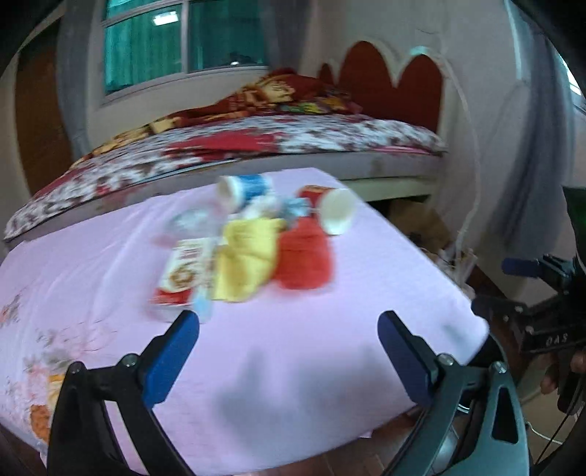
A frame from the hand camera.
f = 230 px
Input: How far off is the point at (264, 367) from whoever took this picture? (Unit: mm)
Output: It's about 180 mm away.
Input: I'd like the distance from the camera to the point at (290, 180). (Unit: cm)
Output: It's roughly 49.8 cm from the lens.
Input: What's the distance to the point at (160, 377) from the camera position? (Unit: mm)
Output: It's about 66 mm away.
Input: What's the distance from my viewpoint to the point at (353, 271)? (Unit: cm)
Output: Roughly 26.8 cm from the viewpoint.
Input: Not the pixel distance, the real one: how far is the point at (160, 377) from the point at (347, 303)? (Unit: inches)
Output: About 7.9 in, straight-line.
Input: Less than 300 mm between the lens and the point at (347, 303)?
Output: Yes.
